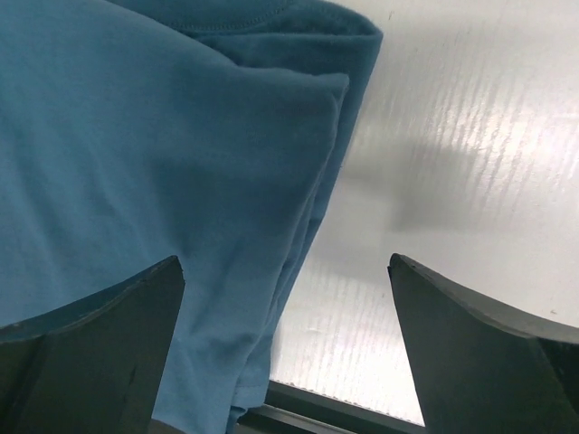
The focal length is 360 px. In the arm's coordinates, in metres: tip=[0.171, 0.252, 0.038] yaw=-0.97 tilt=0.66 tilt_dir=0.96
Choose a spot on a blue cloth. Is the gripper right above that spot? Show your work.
Blue cloth: at (172, 127)
Going straight down, the gripper lands at: (301, 243)
Gap right in the picture ≈ -0.065 m
Gap up in the picture ≈ 0.055 m
Picture right, in the arm's axes = (cos(yaw), sin(yaw)) = (cos(-0.97), sin(-0.97)) = (0.565, -0.825)
Picture up, in the arm's axes = (-sin(yaw), cos(yaw)) = (0.825, 0.565)
Move = gap right × picture right + gap up × picture up = -0.065 × (0.565, -0.825) + 0.055 × (0.825, 0.565) = (0.009, 0.085) m
Target = tip + move = (0.171, 0.252) + (0.009, 0.085) = (0.180, 0.337) m
Length of the move = √(0.009² + 0.085²) = 0.085 m
Lined up (within 0.02 m)? 0.085 ≥ 0.02, so no
